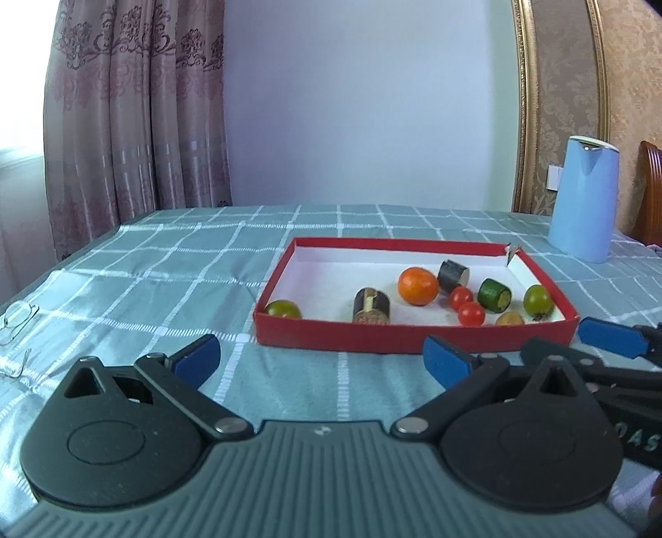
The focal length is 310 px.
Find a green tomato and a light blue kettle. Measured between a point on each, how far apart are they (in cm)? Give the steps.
Green tomato: at (284, 309), depth: about 26.1 cm
Light blue kettle: at (584, 208), depth: about 41.1 cm
Difference across the image: about 53.7 cm
Depth difference = 41.1 - 26.1 = 15.0 cm
Total distance = sqrt(difference across the image^2 + depth difference^2) = sqrt(53.7^2 + 15.0^2) = 55.8 cm
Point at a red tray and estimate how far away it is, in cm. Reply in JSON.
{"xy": [320, 273], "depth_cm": 38.5}
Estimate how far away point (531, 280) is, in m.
0.330
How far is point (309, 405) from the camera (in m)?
0.201
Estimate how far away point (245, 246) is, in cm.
47.4
